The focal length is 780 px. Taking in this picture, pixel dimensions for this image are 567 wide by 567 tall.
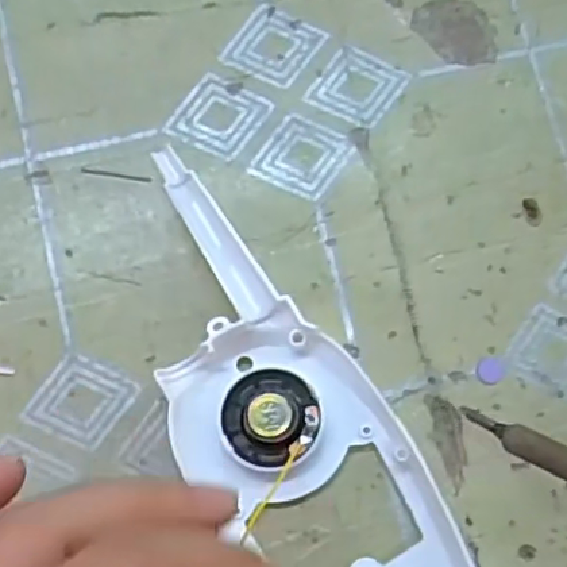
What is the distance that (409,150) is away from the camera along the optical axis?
0.835ft

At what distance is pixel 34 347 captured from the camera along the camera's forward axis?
0.239 meters

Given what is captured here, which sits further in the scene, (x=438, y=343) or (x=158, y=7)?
(x=158, y=7)

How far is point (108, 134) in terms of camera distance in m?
0.258

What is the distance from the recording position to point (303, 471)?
22.4 centimetres

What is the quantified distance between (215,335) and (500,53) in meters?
0.135

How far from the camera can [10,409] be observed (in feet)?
0.768

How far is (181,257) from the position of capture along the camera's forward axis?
24.7 cm

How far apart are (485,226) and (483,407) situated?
58mm

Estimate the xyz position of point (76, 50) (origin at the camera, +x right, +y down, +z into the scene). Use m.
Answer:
(-0.066, -0.074, 0.266)

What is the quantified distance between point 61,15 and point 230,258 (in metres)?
0.101

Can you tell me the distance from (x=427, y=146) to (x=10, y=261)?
13.6 cm

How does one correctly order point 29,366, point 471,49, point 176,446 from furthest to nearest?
point 471,49
point 29,366
point 176,446

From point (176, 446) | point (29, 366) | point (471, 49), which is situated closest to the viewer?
point (176, 446)

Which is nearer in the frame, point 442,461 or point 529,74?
point 442,461

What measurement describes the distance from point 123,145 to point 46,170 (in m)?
0.025

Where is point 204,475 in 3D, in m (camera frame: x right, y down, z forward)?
(-0.022, 0.054, 0.216)

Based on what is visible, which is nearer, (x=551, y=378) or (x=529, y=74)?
(x=551, y=378)

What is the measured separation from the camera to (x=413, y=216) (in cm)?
24.7

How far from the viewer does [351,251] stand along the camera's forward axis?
0.245 meters

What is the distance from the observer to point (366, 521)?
22.3 cm

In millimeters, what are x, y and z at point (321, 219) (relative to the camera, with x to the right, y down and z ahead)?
(12, -20, 248)

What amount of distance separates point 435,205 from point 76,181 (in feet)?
0.372
